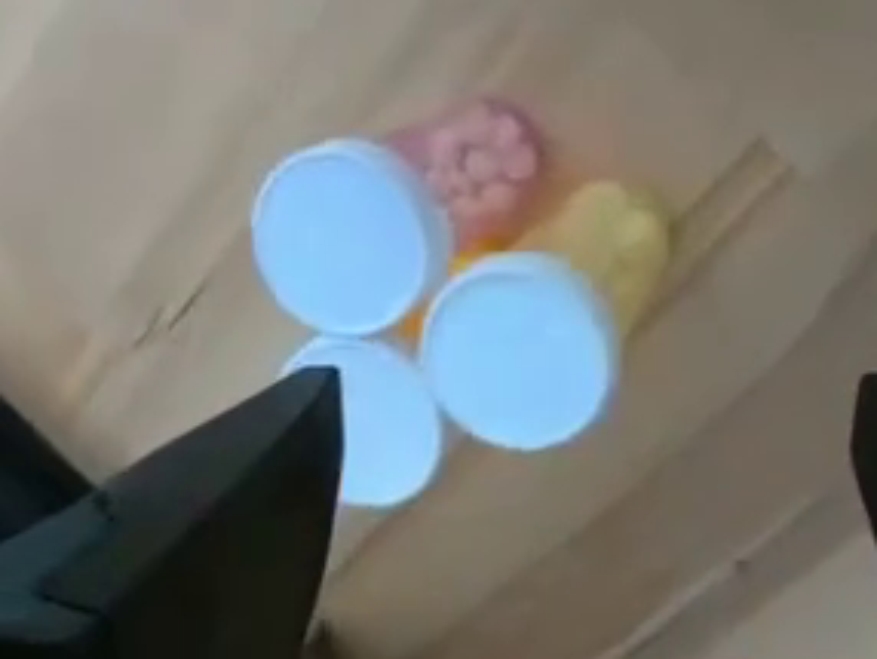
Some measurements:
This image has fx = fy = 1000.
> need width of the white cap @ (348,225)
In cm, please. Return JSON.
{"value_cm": 2.8}
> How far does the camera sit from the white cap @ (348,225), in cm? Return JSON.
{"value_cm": 14.0}
